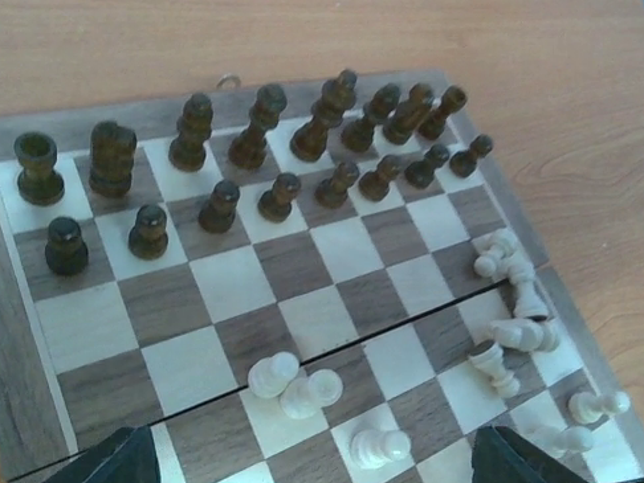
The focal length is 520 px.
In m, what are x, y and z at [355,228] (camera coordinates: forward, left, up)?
(0.263, -0.017, 0.006)

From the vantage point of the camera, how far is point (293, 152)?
0.267 metres

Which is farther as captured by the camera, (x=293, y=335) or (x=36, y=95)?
(x=36, y=95)

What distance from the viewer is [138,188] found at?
0.228 m

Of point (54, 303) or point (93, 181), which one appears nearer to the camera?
point (54, 303)

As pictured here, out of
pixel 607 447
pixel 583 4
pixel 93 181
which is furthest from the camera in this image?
pixel 583 4

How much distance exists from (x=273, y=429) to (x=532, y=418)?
5.30 inches

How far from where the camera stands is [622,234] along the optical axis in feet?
1.268

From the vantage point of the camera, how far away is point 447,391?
24.2 centimetres

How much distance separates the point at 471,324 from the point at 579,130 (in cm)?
24.3

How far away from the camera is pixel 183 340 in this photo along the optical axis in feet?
0.674

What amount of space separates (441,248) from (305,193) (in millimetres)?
79

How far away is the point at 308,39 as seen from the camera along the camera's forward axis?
1.135ft

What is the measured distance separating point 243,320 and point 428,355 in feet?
0.300

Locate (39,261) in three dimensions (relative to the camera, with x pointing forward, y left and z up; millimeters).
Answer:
(198, 110, -8)

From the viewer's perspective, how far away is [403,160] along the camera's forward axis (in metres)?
0.297

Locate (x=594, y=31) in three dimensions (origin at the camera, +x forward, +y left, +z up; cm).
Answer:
(50.0, -25.6, 19.7)

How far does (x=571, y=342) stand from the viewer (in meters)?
0.286

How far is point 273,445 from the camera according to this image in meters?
0.201

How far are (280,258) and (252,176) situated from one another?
44 mm

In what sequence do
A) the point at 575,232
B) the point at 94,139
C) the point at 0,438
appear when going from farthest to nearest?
the point at 575,232
the point at 94,139
the point at 0,438

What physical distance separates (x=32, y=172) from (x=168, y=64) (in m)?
0.129

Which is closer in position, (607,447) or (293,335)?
(293,335)
